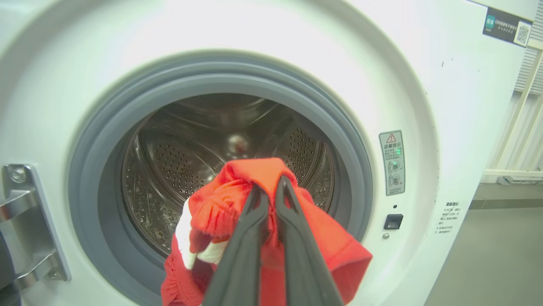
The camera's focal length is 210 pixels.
[INFO] farther from viewpoint the spot at (54, 51) vs the spot at (436, 19): spot at (436, 19)
[INFO] viewer distance to the spot at (367, 105) (centimeters): 20.2
[INFO] closest to lens, the spot at (348, 170) or the spot at (202, 75): spot at (202, 75)
[INFO] distance from the spot at (370, 134) to the spot at (432, 13) (centimeters): 11.9
[INFO] depth to the spot at (370, 134) (centimeters): 21.4
[INFO] the spot at (202, 75) / the spot at (348, 170) distance (centimeters): 17.3
